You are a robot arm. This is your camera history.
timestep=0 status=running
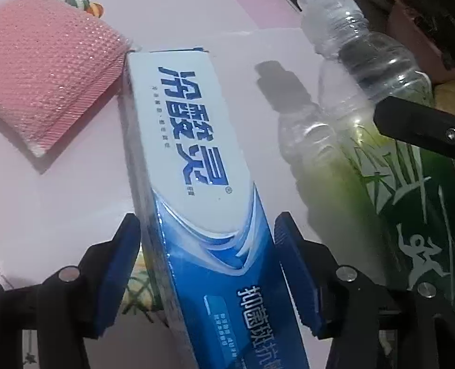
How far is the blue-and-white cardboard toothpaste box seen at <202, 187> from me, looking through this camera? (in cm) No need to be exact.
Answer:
Looks like 12 cm.
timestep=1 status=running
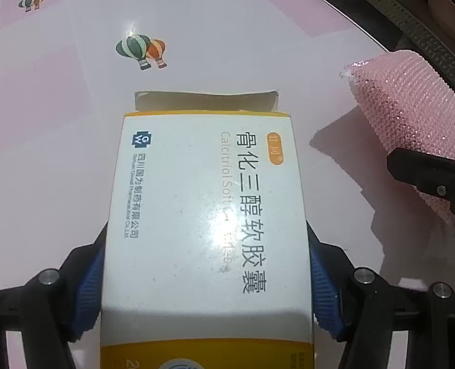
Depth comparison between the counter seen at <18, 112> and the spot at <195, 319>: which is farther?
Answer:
The counter seen at <18, 112>, it's more distant.
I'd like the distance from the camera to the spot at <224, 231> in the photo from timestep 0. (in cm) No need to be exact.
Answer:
Its depth is about 11 cm.
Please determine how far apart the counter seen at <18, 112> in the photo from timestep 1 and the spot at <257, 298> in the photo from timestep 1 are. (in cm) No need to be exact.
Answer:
Estimated: 21 cm.
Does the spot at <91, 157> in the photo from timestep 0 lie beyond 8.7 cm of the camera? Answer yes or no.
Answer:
Yes.
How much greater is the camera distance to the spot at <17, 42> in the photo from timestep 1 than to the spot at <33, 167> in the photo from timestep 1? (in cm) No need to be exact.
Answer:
Roughly 5 cm farther from the camera.
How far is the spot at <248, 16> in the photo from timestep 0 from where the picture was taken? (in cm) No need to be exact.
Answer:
I'd estimate 22 cm.
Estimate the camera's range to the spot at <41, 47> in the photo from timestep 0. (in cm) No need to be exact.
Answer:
Around 11 cm.
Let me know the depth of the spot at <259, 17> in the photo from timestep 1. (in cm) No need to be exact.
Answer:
Depth: 24 cm.
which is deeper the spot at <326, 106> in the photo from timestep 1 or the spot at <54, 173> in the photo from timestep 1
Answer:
The spot at <326, 106> in the photo from timestep 1 is farther.
